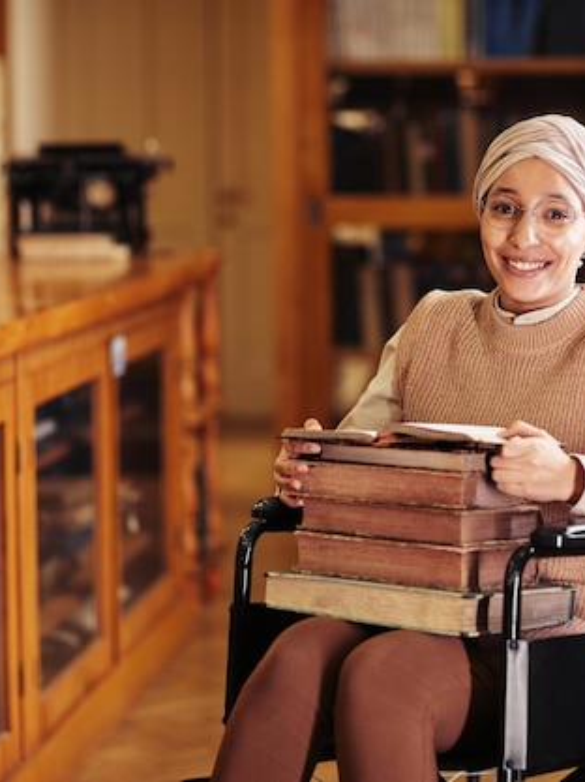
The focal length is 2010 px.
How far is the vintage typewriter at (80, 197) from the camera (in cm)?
480.9
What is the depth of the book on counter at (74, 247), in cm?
463.1
